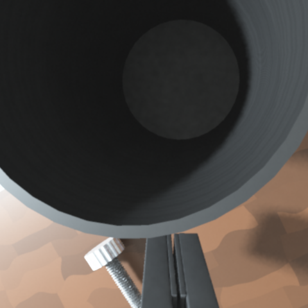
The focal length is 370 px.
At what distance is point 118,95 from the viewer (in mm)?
177

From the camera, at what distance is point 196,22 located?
0.568ft

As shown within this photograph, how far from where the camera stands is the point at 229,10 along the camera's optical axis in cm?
13.9

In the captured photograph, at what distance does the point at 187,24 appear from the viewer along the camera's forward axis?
0.572 ft

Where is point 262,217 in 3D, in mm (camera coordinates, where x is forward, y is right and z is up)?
(180, 53, -31)

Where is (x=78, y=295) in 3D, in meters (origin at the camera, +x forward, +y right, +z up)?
(0.205, -0.041, -0.077)

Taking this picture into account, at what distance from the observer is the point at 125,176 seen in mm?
120

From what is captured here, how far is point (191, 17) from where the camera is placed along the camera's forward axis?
0.559 ft

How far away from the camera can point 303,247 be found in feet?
0.583

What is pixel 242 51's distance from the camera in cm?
15.4

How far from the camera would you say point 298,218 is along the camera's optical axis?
177mm

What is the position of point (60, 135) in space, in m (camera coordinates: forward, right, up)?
(0.120, -0.030, 0.006)
